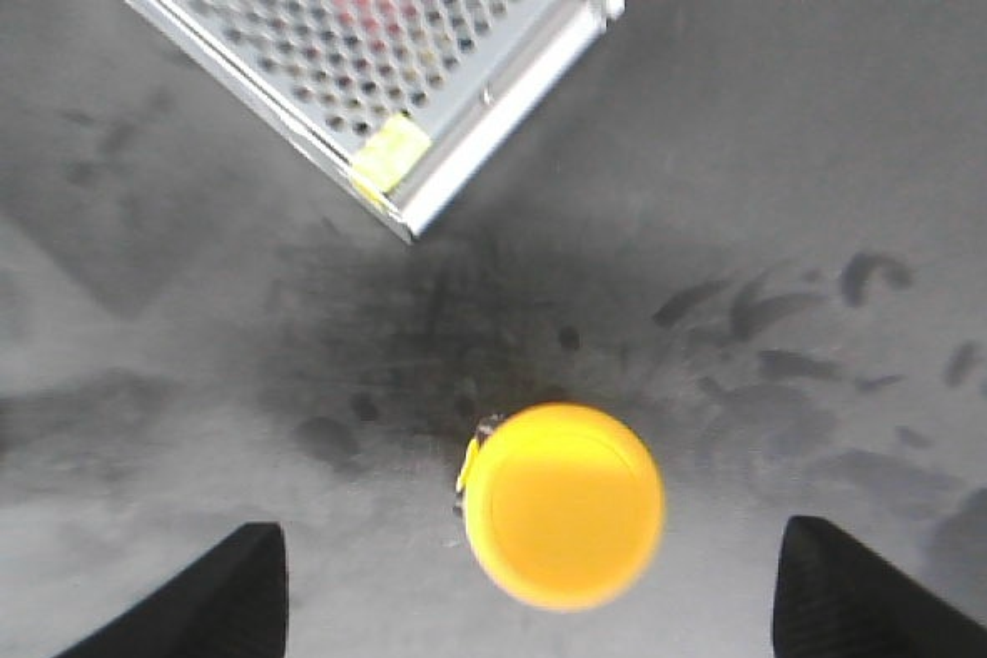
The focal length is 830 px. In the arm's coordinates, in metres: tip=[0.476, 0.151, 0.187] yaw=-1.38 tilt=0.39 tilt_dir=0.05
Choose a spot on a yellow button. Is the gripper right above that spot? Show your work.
Yellow button: at (565, 493)
Going straight down, the gripper lands at: (519, 535)
Error right in the image ≈ 0.009 m
Error up in the image ≈ 0.008 m
Image right, in the arm's axes = (cos(yaw), sin(yaw)) = (cos(-1.38), sin(-1.38)) = (0.190, -0.982)
Image up, in the arm's axes = (-sin(yaw), cos(yaw)) = (0.982, 0.190)
Move = error right × image right + error up × image up = 0.009 × (0.190, -0.982) + 0.008 × (0.982, 0.190) = (0.010, -0.007) m
New position = tip + move = (0.476, 0.151) + (0.010, -0.007) = (0.486, 0.144) m
Distance to move = √(0.010² + (-0.007)²) = 0.012 m
Lined up (within 0.02 m)? 0.012 < 0.02, so yes
